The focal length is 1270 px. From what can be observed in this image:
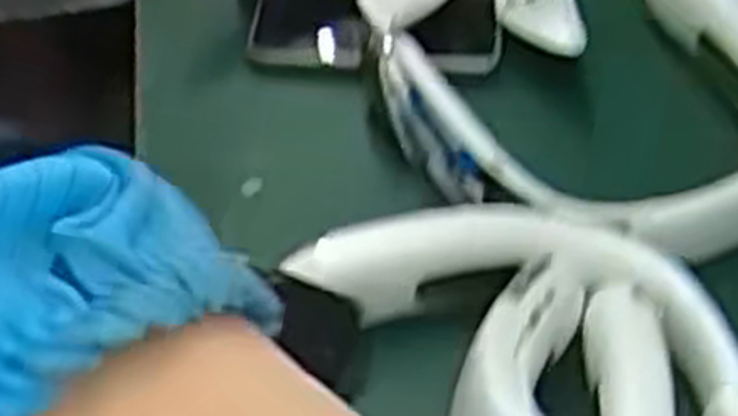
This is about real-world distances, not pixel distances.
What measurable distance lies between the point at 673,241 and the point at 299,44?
0.963ft

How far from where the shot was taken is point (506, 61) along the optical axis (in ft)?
2.463

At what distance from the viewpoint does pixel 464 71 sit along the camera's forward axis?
2.495 ft

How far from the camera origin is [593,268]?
1.961 ft

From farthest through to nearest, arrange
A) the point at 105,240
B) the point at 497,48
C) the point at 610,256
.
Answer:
1. the point at 497,48
2. the point at 610,256
3. the point at 105,240

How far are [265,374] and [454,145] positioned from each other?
51.9 cm

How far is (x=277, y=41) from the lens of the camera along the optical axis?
83.1 cm

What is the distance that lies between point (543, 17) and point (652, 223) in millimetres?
178

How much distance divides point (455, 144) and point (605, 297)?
0.124 meters

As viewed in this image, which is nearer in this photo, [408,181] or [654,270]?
[654,270]

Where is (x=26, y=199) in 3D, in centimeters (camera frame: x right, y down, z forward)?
(-4.0, -0.1, 14.7)

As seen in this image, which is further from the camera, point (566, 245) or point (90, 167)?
point (566, 245)

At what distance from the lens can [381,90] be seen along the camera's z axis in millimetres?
729

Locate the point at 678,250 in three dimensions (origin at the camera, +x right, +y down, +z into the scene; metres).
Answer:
(0.157, 0.021, 0.652)

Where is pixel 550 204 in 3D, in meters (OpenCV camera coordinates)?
(0.090, -0.002, 0.633)

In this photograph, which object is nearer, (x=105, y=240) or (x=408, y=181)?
(x=105, y=240)

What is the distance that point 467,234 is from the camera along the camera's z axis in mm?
616

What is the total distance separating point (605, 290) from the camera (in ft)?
1.961

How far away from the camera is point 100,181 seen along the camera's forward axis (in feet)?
0.504

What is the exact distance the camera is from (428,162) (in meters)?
0.718

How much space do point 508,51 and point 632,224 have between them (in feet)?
0.516

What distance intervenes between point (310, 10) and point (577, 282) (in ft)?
0.967

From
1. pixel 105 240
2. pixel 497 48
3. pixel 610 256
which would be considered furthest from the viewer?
pixel 497 48
